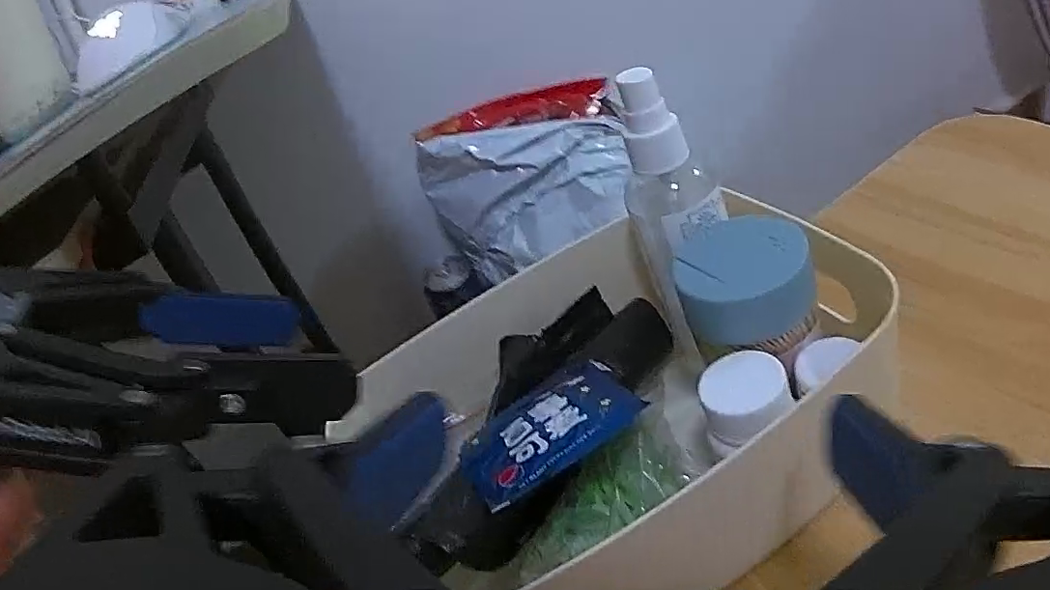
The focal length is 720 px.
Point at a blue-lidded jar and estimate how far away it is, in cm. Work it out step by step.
Pixel: (748, 272)
Edge pixels: (677, 294), (816, 287)
Apparent size = √((816 - 677)² + (294 - 287)²) = 139 px
True size ≈ 4.7 cm
Depth = focal length · true size / apparent size = 720 · 4.7 / 139 = 24.3 cm
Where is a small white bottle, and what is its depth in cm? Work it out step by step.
Pixel: (672, 198)
Edge pixels: (636, 226), (722, 197)
Apparent size = √((722 - 636)² + (226 - 197)²) = 91 px
True size ≈ 3.5 cm
Depth = focal length · true size / apparent size = 720 · 3.5 / 91 = 27.7 cm
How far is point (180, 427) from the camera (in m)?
0.143
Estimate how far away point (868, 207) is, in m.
0.388
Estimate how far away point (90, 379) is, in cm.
13.1
